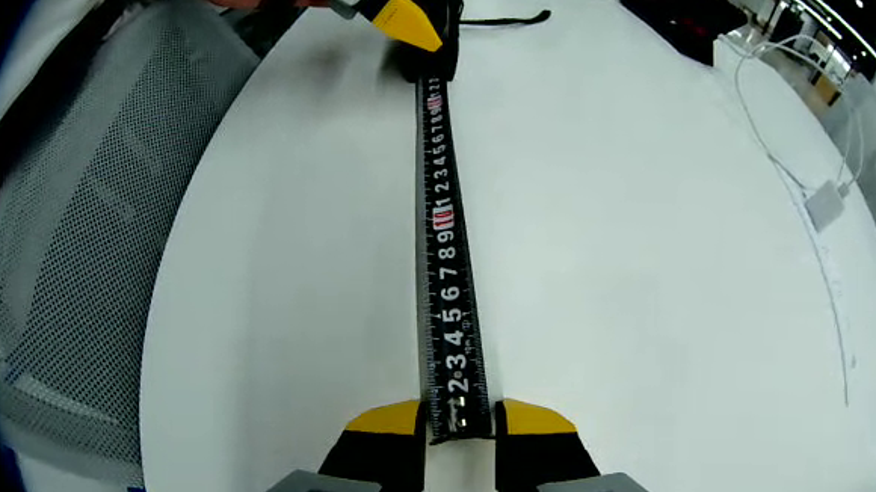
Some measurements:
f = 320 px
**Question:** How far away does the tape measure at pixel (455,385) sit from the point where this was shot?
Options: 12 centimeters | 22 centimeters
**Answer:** 12 centimeters

